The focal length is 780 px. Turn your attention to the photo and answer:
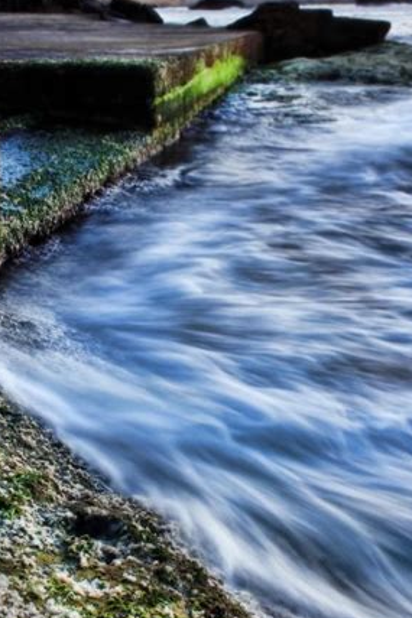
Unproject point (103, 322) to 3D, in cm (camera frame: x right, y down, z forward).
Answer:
(-36, 5, 276)

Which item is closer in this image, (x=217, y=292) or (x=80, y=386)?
(x=80, y=386)

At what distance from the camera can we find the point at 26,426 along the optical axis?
5.24 ft

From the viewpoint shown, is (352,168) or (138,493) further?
(352,168)

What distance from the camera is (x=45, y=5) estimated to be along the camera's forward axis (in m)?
16.4

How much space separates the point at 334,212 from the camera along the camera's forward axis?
15.0 ft

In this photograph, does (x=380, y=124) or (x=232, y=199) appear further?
(x=380, y=124)

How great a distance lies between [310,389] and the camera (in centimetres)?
249

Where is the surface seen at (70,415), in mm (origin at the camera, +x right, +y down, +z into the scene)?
(-335, 261, 1923)

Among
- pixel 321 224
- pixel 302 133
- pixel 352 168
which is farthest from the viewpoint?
pixel 302 133

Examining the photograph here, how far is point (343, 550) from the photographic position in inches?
69.9

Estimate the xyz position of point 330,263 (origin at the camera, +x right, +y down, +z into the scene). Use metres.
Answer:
(0.58, -0.22, 3.73)

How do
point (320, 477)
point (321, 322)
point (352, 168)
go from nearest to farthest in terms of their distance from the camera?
point (320, 477)
point (321, 322)
point (352, 168)

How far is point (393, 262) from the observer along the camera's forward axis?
12.6 feet

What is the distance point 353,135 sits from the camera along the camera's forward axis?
6580mm

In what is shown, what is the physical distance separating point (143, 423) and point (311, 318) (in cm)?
119

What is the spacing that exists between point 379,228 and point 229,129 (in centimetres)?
246

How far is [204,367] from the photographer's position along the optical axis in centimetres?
261

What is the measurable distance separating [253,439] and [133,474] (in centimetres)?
50

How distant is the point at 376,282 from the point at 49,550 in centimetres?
267

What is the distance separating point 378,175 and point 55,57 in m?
2.35

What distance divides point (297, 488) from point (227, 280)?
1.63 meters

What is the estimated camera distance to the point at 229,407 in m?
2.34
